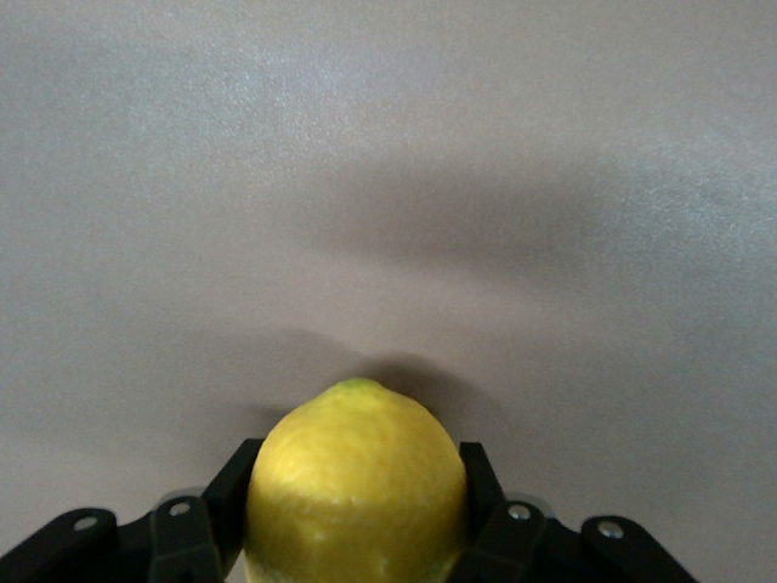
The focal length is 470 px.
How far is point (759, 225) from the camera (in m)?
0.133
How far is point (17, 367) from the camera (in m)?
0.158
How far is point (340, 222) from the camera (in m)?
0.140
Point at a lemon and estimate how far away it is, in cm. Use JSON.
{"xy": [357, 491], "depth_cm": 11.1}
